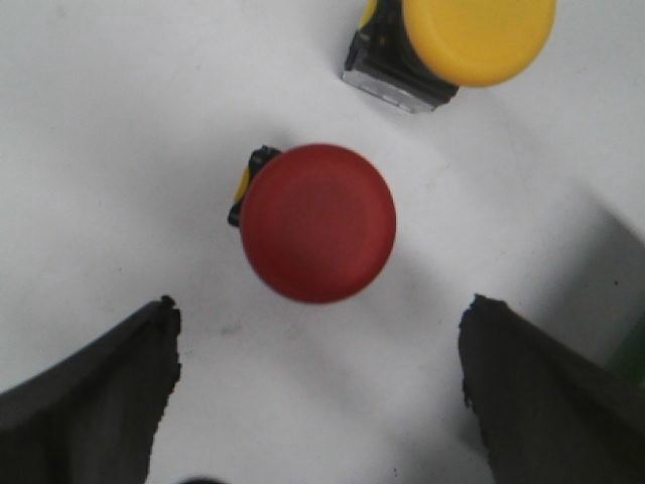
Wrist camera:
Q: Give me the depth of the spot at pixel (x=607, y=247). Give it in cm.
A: I'd estimate 21.6 cm.
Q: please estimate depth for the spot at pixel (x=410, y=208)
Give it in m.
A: Somewhere near 0.200 m.
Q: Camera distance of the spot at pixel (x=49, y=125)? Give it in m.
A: It's 0.175 m away.
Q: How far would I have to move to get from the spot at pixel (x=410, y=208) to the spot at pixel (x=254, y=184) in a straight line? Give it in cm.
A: 9.8 cm or so.
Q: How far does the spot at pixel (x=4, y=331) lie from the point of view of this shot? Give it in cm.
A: 18.0 cm from the camera.
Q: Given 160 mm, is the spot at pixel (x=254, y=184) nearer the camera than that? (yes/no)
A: Yes.
